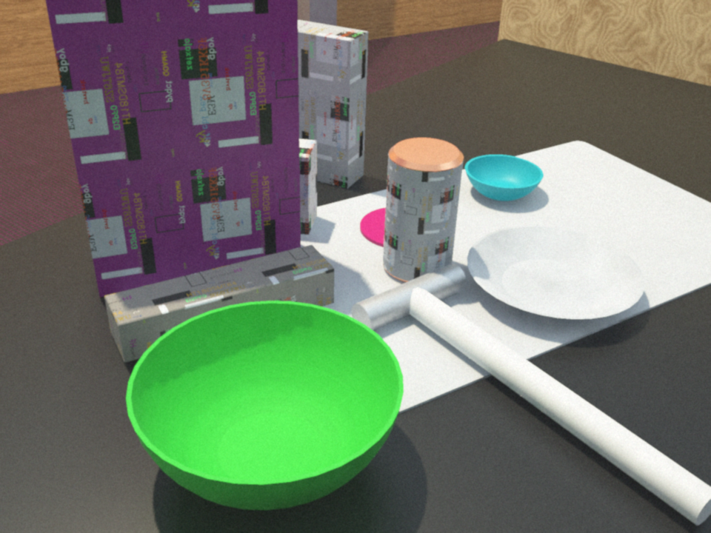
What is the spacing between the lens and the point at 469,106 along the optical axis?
1124mm

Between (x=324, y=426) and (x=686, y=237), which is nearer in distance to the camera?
(x=324, y=426)

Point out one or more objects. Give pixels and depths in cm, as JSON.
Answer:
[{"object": "box", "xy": [215, 291], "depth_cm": 63.7}, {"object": "can", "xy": [421, 206], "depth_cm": 67.5}]

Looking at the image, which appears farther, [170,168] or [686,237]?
[686,237]

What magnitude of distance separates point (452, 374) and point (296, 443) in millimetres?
144

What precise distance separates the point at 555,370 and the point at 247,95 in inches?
13.29

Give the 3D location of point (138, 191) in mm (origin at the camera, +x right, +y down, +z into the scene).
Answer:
(-182, -63, 651)

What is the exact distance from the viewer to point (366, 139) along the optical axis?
1.013m

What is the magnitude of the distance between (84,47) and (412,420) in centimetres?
36.9

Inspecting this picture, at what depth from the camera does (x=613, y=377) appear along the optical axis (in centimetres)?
62.1

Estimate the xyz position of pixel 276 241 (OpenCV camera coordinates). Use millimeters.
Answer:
(-74, -23, 725)

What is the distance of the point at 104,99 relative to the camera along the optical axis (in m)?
0.603

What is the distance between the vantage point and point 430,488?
0.519 metres

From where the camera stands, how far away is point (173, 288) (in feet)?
2.097

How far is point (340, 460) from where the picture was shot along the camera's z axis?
0.523 meters

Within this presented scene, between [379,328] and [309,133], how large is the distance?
0.305m

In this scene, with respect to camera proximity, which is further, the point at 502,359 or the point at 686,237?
the point at 686,237

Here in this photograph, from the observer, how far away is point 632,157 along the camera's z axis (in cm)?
98.7
